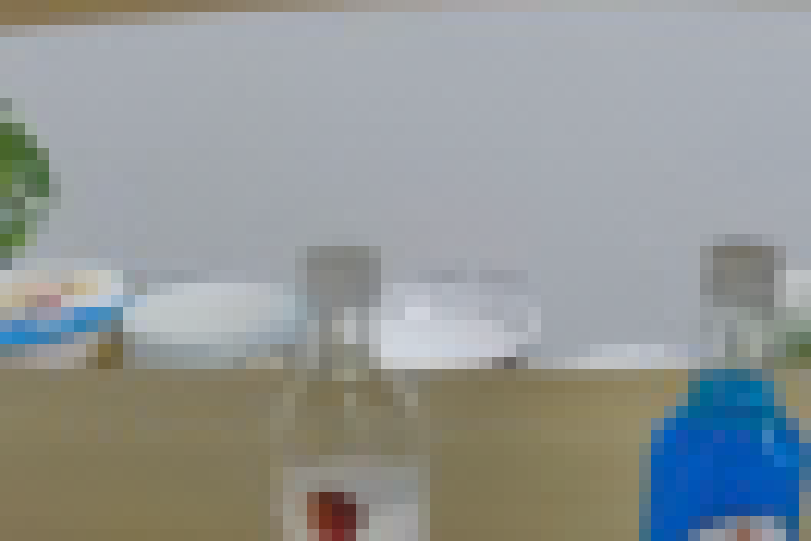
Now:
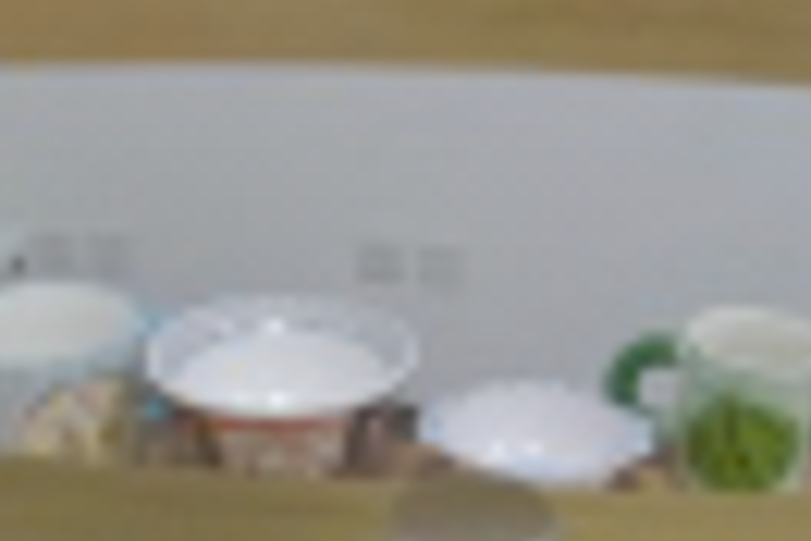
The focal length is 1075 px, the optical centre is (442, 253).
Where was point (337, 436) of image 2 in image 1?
[481, 387]
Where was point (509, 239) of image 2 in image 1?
[564, 260]
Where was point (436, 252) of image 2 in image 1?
[495, 275]
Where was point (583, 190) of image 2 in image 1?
[632, 209]
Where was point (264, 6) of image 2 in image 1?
out of view
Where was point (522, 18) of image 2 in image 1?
out of view
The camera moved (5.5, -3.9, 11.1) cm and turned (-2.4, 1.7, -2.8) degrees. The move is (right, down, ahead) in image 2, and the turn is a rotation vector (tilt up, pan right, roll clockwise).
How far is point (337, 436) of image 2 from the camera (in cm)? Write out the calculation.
In image 1: (481, 387)
Lens distortion: small
Without the rotation = (481, 387) rotated by (2.4, -1.7, 2.8) degrees = (444, 342)
Parallax in x = 444 - 337 = 107 px
Pixels from centre = 444 - 442 = 2 px
Depth = (focal length * move right - pixels from centre * move ahead) / parallax = (1075 * 5.5 - 2 * 11.1) / 107 = (5912.5 - 22.2) / 107 = 5890.3 / 107 = 55.0 cm
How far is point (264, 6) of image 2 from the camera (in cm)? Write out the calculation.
In image 1: out of view, so can't triangulate
Depth by eye ~ 8.3 cm
